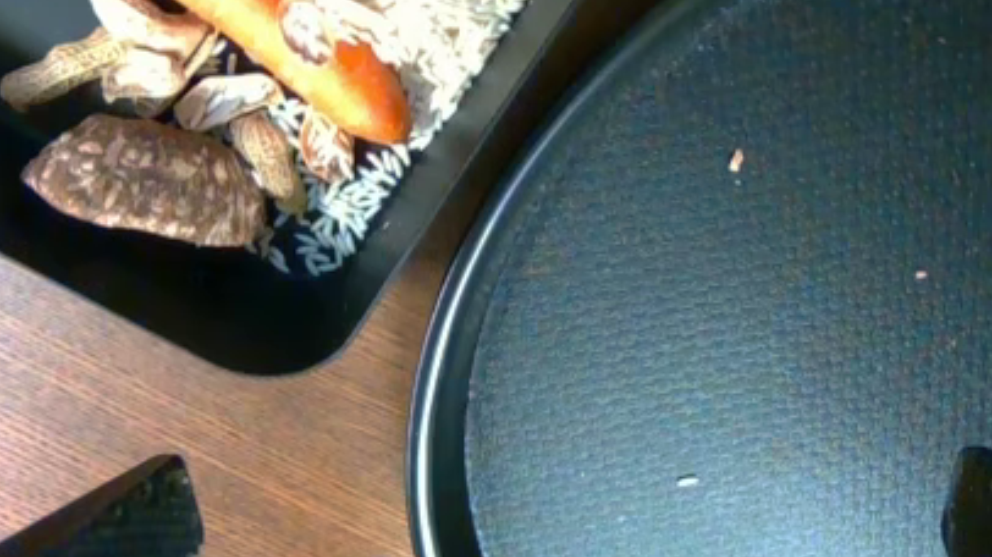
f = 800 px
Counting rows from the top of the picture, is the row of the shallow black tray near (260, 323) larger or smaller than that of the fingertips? Smaller.
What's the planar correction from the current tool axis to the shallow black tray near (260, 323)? 8.2 centimetres left and 4.5 centimetres down.
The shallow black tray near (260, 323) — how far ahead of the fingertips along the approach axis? Around 10.3 centimetres.
